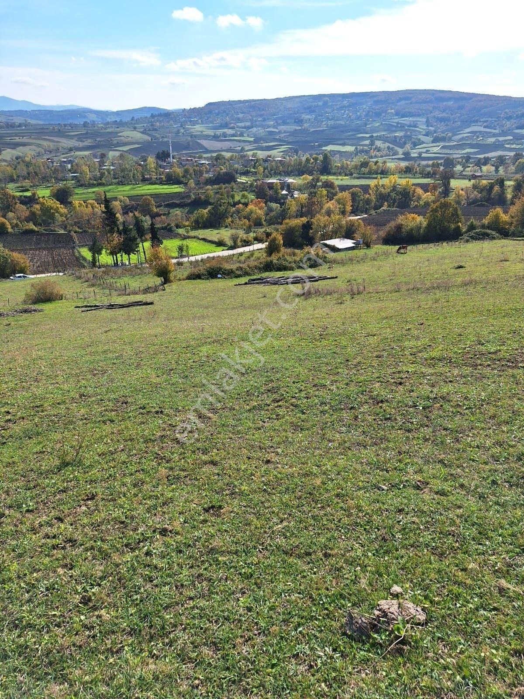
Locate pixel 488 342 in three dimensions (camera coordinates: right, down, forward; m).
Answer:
(9.48, -0.28, 15.41)

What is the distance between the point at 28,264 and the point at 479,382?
7622 centimetres

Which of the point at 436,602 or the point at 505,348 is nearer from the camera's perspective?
the point at 436,602

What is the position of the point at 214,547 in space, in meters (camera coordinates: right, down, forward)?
(-1.01, 4.17, 7.77)

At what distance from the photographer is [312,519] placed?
824 centimetres

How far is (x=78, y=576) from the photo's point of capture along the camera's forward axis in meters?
7.36

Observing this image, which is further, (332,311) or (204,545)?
(332,311)

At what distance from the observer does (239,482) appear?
31.5 feet

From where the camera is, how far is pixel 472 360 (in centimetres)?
1423

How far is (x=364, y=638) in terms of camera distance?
5.88m

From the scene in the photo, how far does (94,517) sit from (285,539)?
4.61 meters

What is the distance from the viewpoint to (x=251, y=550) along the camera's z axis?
7.64m

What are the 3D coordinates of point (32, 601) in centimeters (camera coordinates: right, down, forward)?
(-430, 471, 689)

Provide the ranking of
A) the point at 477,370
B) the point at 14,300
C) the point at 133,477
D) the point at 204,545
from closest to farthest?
the point at 204,545 → the point at 133,477 → the point at 477,370 → the point at 14,300

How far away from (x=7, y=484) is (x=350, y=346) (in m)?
13.9

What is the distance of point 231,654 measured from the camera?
5.87 metres

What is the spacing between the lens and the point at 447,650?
554 cm

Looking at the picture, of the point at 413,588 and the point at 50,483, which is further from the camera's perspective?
the point at 50,483

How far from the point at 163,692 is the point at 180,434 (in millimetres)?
6966

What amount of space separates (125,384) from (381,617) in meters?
12.7

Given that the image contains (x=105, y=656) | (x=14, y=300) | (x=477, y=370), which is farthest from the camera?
(x=14, y=300)

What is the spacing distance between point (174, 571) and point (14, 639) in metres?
2.73

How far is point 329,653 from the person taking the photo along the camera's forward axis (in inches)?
226
